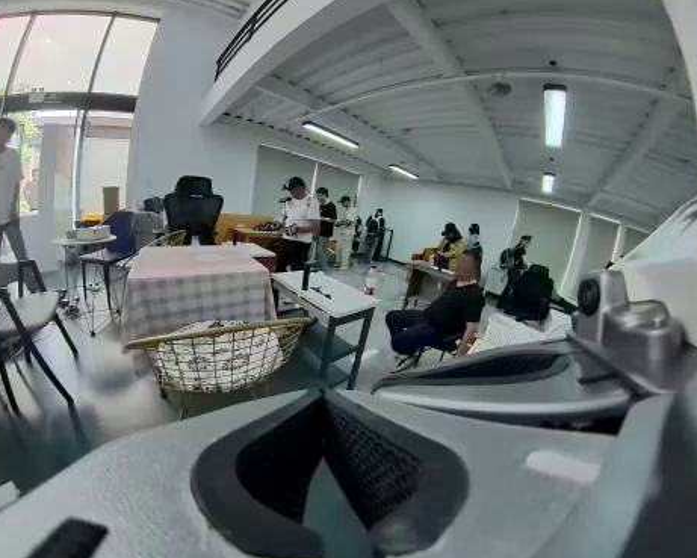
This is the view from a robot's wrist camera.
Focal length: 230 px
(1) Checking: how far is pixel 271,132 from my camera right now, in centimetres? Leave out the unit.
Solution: 424
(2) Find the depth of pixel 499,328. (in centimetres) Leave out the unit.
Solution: 119
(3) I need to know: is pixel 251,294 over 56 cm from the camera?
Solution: yes
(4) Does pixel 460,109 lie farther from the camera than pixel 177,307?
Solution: yes
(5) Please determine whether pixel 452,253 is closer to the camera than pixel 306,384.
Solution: no
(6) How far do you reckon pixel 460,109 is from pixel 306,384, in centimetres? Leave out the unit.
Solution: 357
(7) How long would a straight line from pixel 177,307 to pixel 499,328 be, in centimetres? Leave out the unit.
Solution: 164
